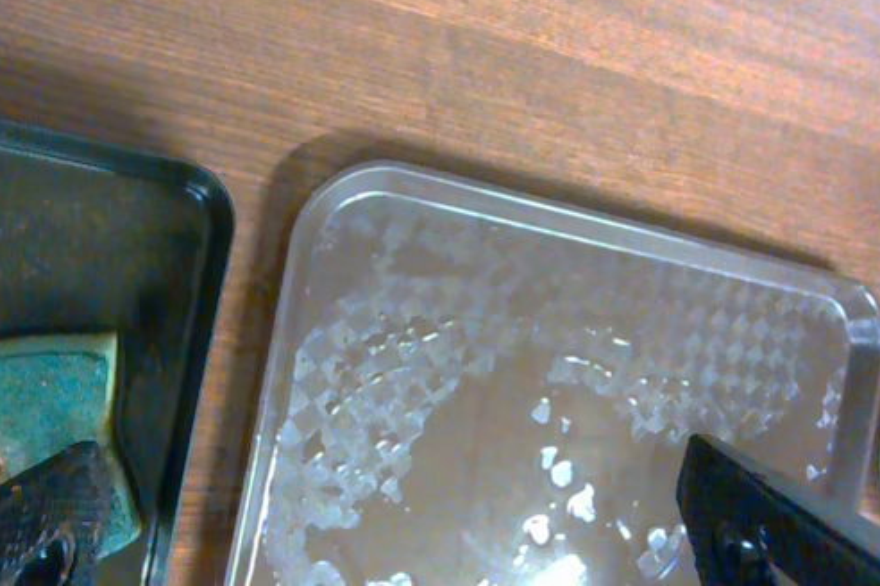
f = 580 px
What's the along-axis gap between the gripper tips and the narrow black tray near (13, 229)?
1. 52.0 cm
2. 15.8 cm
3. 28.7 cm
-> 2
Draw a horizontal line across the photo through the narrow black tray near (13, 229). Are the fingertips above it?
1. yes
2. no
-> 2
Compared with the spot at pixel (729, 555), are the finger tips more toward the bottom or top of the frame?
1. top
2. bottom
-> 1
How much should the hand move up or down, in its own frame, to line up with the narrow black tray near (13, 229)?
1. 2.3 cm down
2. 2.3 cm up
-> 1
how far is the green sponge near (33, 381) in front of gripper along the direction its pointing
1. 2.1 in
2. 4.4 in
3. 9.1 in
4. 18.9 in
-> 2
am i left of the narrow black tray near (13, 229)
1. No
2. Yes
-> 1
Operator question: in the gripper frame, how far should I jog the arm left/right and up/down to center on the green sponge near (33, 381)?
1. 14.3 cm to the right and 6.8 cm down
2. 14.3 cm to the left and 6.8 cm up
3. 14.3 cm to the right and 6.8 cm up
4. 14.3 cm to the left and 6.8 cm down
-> 4
